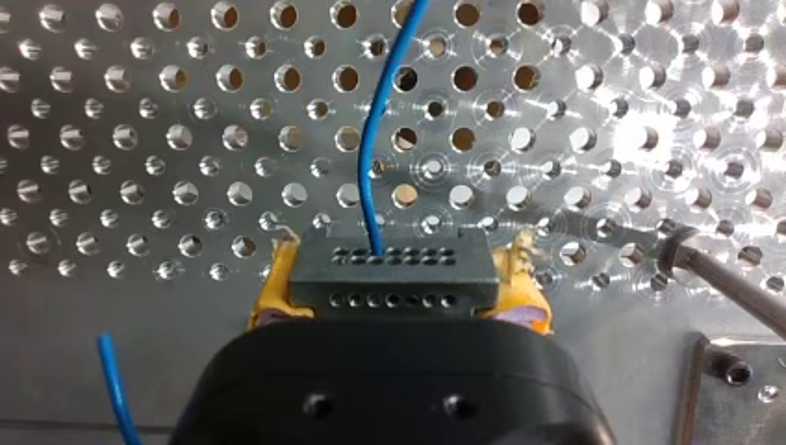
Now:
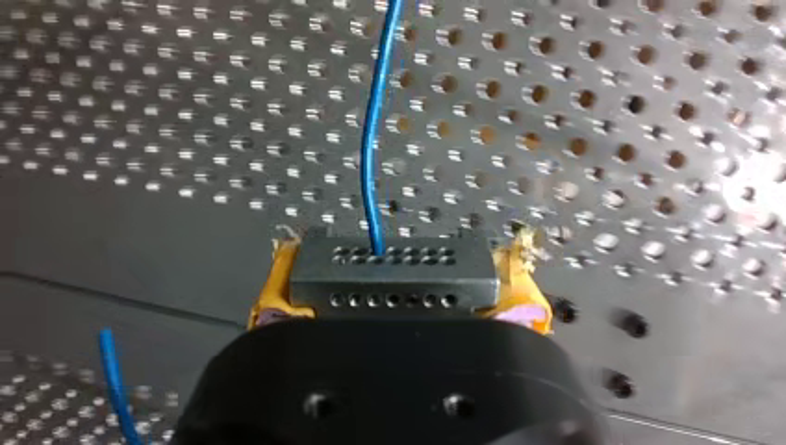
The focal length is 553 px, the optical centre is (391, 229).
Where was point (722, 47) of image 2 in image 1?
out of view
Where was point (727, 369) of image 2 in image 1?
hidden
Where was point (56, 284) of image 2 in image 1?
out of view
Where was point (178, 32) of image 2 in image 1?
out of view
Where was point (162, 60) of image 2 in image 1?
out of view
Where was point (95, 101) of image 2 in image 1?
out of view
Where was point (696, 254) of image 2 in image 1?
hidden
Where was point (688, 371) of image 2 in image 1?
hidden
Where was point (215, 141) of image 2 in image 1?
out of view
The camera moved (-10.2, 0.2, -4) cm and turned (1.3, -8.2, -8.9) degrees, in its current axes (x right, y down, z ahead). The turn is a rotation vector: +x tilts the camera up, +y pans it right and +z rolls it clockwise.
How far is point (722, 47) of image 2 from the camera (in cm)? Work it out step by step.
Same point in image 1: out of view, so can't triangulate
Estimated depth ≈ 22.0 cm
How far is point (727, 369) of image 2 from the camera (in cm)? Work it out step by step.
Same point in image 1: hidden, so can't triangulate
Estimated depth ≈ 24.7 cm
